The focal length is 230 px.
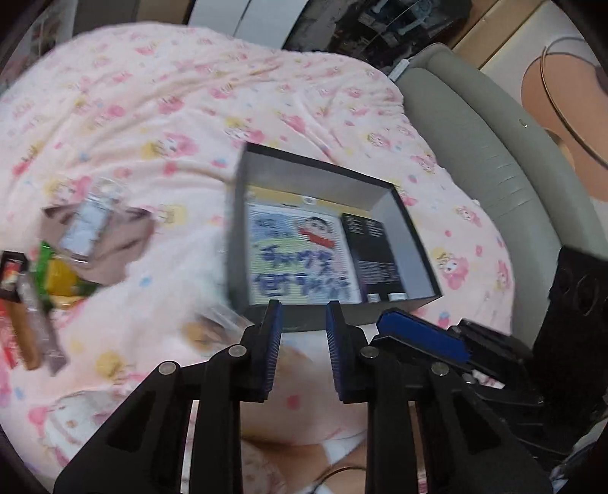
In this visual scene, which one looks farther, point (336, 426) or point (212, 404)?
point (336, 426)

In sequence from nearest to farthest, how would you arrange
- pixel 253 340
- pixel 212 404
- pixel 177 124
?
pixel 212 404 < pixel 253 340 < pixel 177 124

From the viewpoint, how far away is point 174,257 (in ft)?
0.883

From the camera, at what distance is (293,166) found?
352mm

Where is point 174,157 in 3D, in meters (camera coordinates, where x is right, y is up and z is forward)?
(-0.220, 0.160, 0.337)

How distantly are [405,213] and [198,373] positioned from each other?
0.413 metres

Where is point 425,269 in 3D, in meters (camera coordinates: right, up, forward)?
(0.202, -0.032, 0.346)

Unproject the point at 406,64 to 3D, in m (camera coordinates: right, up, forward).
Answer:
(0.599, 1.071, 0.925)

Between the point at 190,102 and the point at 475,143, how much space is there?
98.0cm

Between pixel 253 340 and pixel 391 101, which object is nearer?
pixel 253 340

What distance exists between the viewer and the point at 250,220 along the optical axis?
317 millimetres

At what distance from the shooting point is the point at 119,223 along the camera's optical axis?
0.241 meters

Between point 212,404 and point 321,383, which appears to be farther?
point 321,383

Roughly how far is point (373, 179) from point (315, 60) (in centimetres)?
82.7

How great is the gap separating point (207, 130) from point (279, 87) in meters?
0.376

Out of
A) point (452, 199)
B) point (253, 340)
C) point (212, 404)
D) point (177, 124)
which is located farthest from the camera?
point (452, 199)

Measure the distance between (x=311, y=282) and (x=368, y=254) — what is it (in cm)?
12.9

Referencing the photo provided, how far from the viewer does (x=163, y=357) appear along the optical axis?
0.200 m

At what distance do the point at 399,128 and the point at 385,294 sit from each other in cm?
65.1

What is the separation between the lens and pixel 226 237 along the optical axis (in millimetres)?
321

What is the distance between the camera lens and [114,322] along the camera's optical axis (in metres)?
0.187

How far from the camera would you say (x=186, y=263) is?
0.894 feet

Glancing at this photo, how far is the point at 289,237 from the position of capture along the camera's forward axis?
1.079ft
